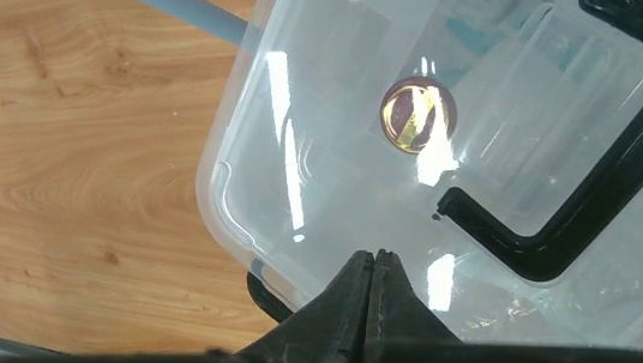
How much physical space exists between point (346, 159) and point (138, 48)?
251 millimetres

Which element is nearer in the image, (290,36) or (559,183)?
(559,183)

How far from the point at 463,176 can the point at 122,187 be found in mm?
339

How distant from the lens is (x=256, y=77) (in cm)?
18.0

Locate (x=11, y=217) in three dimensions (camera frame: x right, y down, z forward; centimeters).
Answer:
(-28.9, 3.5, 52.3)

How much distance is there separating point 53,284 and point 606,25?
1.754ft

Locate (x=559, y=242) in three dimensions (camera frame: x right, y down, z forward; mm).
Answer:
(66, 17, 134)

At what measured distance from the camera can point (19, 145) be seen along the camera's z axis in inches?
18.91

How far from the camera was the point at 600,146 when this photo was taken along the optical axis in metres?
0.13

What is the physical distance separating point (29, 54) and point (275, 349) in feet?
1.44

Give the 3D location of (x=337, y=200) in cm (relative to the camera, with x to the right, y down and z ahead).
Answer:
(0.7, 0.7, 18.9)

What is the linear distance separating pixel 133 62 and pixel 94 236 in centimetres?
16.8

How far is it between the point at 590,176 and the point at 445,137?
1.88 inches

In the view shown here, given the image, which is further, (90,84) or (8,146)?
(8,146)

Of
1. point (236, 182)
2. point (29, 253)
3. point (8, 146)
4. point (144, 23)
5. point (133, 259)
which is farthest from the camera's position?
point (29, 253)

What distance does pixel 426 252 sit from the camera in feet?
0.58

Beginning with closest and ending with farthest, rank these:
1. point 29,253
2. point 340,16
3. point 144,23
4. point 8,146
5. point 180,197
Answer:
1. point 340,16
2. point 144,23
3. point 180,197
4. point 8,146
5. point 29,253

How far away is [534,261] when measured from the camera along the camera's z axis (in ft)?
0.46

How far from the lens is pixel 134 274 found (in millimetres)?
456

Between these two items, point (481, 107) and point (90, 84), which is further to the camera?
point (90, 84)

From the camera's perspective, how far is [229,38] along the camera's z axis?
0.870 feet

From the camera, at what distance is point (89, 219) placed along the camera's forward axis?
18.29 inches

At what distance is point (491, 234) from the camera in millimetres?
144
